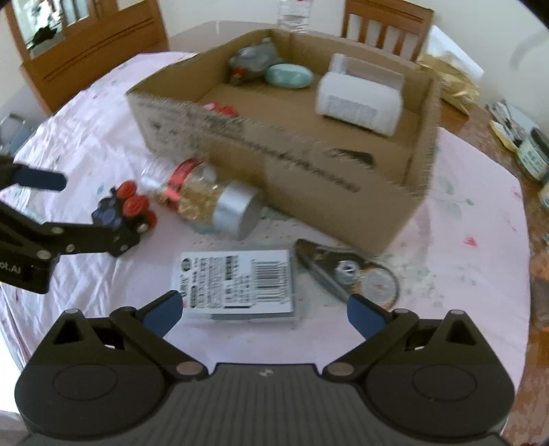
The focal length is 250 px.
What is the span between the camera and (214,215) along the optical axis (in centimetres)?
16.7

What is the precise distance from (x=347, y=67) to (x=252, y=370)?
0.310m

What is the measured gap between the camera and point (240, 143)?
0.521 feet

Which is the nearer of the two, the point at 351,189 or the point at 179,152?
the point at 351,189

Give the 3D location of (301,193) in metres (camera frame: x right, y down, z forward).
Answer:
(0.023, -0.027, 0.166)

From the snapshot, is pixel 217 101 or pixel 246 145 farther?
pixel 217 101

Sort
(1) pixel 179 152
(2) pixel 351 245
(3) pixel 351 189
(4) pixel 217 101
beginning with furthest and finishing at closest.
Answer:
(4) pixel 217 101 → (1) pixel 179 152 → (2) pixel 351 245 → (3) pixel 351 189

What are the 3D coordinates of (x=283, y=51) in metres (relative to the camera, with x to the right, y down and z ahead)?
(0.026, -0.270, 0.303)

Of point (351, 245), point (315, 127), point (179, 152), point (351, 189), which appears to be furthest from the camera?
point (315, 127)

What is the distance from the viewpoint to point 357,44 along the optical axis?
43.5 centimetres

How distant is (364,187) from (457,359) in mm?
102

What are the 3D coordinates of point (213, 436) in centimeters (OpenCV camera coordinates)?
(-0.9, 3.6, 3.5)

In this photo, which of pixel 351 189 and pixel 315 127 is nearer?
pixel 351 189

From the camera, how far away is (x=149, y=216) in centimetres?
18.7

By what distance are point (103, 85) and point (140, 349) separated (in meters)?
0.497

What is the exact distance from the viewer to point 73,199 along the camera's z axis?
0.214m

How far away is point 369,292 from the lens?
0.534ft

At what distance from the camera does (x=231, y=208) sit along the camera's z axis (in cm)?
16.1

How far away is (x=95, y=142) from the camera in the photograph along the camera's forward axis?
0.253 metres

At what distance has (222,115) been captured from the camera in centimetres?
14.8

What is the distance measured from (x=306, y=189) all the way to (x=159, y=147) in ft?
0.503

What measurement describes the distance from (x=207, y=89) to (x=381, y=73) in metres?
0.208

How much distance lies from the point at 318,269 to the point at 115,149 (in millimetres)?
255
